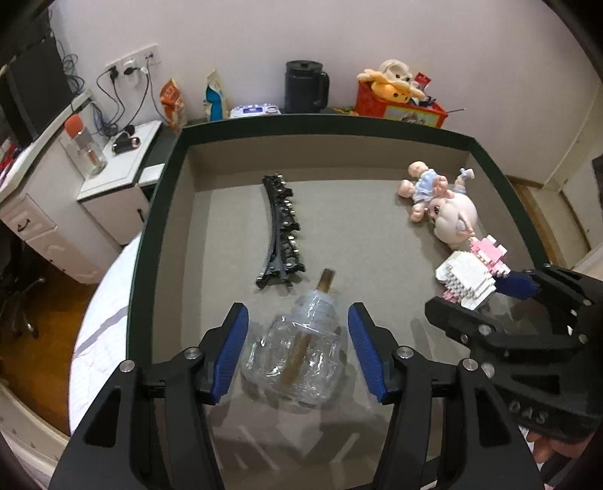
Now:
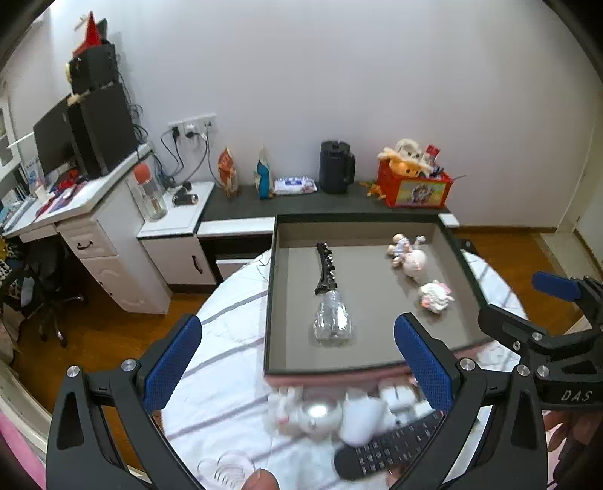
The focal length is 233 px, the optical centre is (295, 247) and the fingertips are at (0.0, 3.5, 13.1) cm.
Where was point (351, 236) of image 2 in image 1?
[327, 164]
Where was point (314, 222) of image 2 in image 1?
[256, 136]
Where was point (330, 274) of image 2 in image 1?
[290, 242]
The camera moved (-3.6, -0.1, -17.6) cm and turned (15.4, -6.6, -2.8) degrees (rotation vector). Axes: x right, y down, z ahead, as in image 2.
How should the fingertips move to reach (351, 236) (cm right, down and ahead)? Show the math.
Match in image 1: (327, 164)
Lens distortion: small
With the camera's turn undone = (327, 164) rotated by (-15.4, 6.6, 2.8) degrees = (355, 231)
Parallax in y = 231 - 236 = -5 px, too small to triangulate
Depth by eye ≈ 37.3 cm
Right of the camera = (x - centre x) * depth / focal length = (351 - 295) * 37.3 / 233 = 9.0 cm
Down from the camera = (y - centre y) * depth / focal length = (236 - 247) * 37.3 / 233 = -1.8 cm
Offset = (right, down, depth) - fingertips = (9.0, -1.8, 37.3) - (0.0, 3.5, 13.1) = (9.0, -5.3, 24.2) cm
Is that point where the fingertips would close? no
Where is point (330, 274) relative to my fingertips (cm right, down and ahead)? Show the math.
Match in image 1: (290, 242)
Lens distortion: small
With the camera's turn undone = (290, 242) rotated by (-15.4, 6.6, 2.8) degrees = (316, 306)
Parallax in y = 306 - 274 = 32 px
Pixels from centre = 306 - 247 = 59 px
Depth = (focal length * move down - pixels from centre * move ahead) / parallax = (233 * (-0.1) - 59 * (-17.6)) / 32 = (-23.3 - (-1038.4)) / 32 = 1015.1 / 32 = 31.7 cm
Right of the camera = (x - centre x) * depth / focal length = (330 - 295) * 31.7 / 233 = 4.8 cm
Down from the camera = (y - centre y) * depth / focal length = (274 - 247) * 31.7 / 233 = 3.7 cm
Offset = (right, down, depth) - fingertips = (4.8, 3.7, 31.7) - (0.0, 3.5, 13.1) = (4.8, 0.2, 18.6) cm
Is that point where the fingertips would close? no
